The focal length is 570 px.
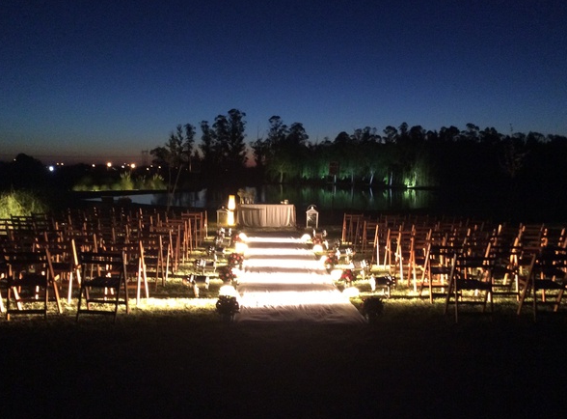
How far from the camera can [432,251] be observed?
31.2ft

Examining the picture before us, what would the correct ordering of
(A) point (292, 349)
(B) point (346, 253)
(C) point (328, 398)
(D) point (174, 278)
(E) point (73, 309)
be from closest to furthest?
(C) point (328, 398) < (A) point (292, 349) < (E) point (73, 309) < (D) point (174, 278) < (B) point (346, 253)

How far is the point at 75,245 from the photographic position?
9.70 m

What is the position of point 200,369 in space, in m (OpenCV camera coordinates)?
(-0.82, 1.58, 5.66)

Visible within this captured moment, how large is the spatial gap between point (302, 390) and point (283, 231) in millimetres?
16098

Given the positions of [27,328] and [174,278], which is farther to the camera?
[174,278]

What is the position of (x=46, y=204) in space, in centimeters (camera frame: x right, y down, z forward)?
(-1017, -23, 2462)

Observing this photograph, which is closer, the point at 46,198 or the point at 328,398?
the point at 328,398

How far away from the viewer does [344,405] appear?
15.8 ft

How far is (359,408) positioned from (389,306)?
414 cm

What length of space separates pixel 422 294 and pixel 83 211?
13.5 metres

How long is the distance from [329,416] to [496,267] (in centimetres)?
565

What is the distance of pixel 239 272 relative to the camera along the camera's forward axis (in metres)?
11.4

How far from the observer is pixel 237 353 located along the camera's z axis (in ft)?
20.3

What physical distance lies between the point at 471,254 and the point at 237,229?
39.4ft

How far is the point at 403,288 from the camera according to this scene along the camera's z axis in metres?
10.5

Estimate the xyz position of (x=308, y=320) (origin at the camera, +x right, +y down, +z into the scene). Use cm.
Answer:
(34, 151, 779)

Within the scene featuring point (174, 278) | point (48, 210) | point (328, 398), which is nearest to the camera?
point (328, 398)

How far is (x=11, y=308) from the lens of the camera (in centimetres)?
820

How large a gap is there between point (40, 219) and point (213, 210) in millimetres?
15105

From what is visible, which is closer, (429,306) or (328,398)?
(328,398)

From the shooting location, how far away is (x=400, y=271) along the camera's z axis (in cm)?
1111

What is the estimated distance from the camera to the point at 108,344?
21.3 feet
